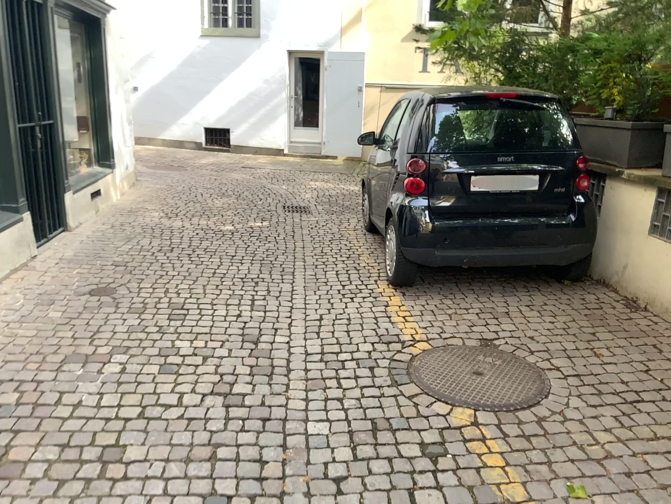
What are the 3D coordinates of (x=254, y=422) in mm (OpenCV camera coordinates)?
(-349, 783, 2564)

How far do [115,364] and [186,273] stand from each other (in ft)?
5.42

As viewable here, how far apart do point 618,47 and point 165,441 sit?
415 centimetres

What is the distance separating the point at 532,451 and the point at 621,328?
162 centimetres

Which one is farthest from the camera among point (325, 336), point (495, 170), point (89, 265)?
point (89, 265)

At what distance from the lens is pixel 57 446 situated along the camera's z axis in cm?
231

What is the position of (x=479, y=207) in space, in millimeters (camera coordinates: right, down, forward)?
(1121, -336, 4168)

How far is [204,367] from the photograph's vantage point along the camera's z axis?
3057mm

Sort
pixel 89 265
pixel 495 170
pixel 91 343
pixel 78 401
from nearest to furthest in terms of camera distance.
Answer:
pixel 78 401 → pixel 91 343 → pixel 495 170 → pixel 89 265

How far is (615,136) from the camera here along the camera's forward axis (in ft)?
14.2

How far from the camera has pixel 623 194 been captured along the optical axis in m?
4.17

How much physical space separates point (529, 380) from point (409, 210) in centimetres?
168

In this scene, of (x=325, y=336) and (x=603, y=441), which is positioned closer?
(x=603, y=441)

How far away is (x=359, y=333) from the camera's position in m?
3.59

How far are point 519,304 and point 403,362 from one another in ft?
4.21

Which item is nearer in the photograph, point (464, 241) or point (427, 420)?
point (427, 420)

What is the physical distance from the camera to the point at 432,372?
10.00 ft

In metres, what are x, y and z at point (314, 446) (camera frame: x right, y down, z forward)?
(-0.07, 0.84, 2.41)

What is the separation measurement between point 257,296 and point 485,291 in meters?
1.75

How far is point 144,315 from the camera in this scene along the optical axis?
3.70 m

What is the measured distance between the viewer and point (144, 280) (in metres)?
4.36

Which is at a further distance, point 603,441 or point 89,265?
point 89,265

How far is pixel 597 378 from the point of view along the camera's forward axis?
295cm
